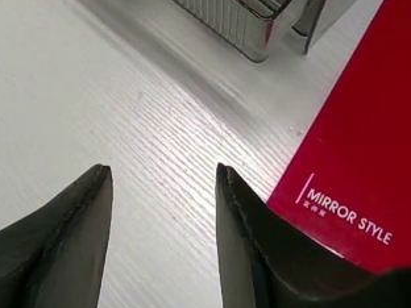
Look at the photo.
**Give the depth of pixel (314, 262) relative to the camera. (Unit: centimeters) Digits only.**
8.3

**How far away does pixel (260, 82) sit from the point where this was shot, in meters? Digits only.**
0.349

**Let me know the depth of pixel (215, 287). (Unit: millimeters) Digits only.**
311

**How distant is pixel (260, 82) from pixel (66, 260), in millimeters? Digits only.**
271

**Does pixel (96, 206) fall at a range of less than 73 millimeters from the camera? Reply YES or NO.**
NO.

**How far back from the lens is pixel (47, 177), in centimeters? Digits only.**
33.2

